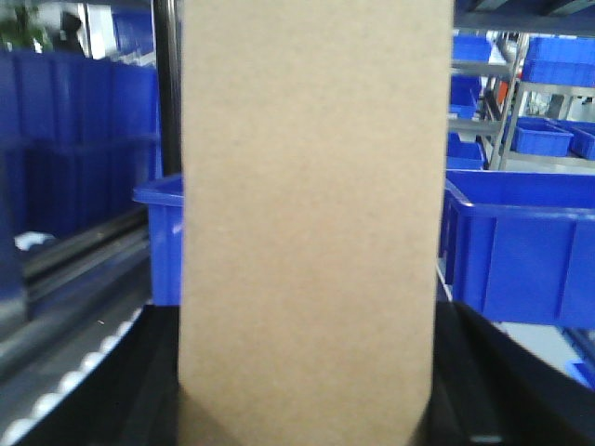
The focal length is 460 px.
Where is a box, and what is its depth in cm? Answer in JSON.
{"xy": [308, 213], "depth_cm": 8.2}
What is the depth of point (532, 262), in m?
0.611
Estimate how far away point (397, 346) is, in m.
0.087
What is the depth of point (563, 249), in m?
0.598
